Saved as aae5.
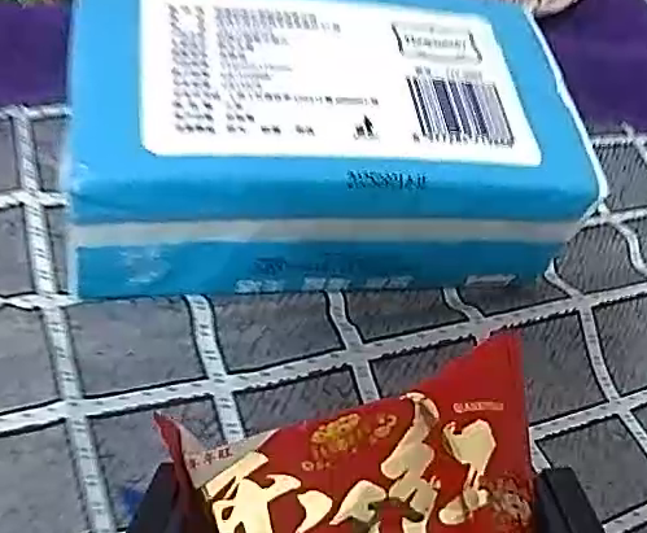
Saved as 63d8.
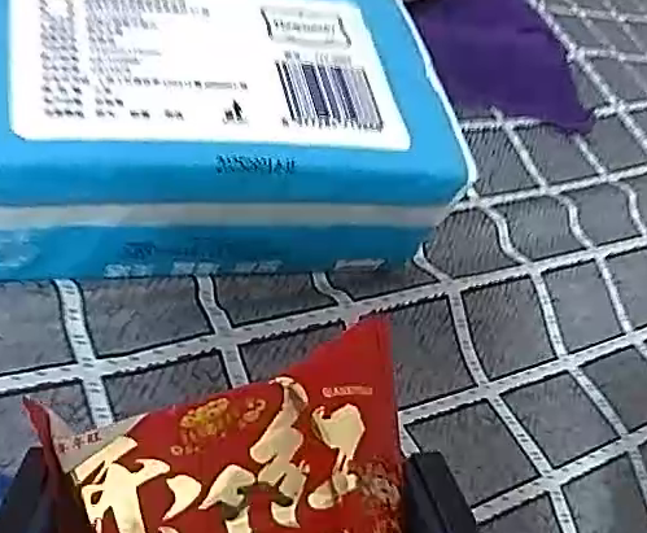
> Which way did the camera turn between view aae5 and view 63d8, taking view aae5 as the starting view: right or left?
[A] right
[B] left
A
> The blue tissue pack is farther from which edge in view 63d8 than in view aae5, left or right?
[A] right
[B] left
A
